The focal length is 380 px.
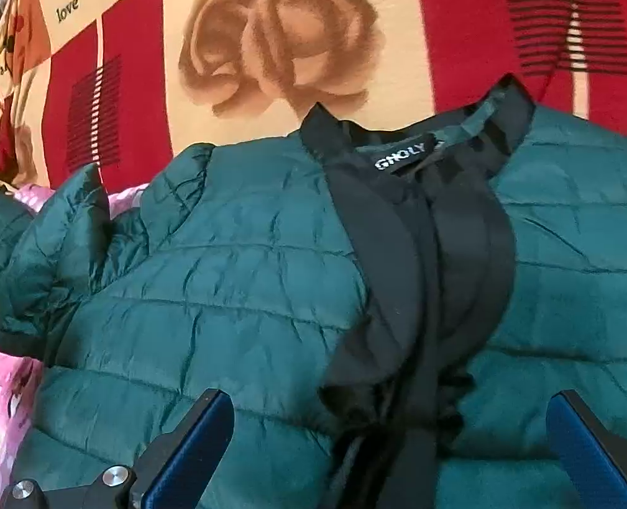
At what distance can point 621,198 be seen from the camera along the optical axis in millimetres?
176

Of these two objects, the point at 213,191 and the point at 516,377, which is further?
the point at 213,191

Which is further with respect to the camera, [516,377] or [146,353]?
[146,353]

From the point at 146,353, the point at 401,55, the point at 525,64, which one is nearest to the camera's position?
the point at 146,353

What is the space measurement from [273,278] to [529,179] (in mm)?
166

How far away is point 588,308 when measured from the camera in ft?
0.481

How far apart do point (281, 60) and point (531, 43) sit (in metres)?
0.206

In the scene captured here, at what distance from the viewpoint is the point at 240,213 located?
0.257 meters

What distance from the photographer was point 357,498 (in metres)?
0.115

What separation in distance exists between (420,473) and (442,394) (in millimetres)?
33

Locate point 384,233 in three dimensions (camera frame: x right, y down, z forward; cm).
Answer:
(3.8, -1.2, 20.4)

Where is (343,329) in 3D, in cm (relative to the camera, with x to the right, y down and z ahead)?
(1.4, 3.5, 17.5)

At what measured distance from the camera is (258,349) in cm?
17.6

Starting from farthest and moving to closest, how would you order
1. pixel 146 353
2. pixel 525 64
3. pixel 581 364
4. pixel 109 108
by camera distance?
1. pixel 109 108
2. pixel 525 64
3. pixel 146 353
4. pixel 581 364

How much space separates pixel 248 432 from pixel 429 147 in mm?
209

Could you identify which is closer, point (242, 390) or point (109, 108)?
point (242, 390)

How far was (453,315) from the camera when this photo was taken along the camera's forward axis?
0.162 metres

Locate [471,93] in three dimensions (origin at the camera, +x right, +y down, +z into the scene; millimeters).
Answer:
(116, -127, 260)

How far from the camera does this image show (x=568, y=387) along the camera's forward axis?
0.408ft

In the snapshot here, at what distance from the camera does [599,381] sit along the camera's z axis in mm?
122

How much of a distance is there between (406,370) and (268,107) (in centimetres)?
26.3

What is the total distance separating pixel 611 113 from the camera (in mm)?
220

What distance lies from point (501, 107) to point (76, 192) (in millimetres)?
326
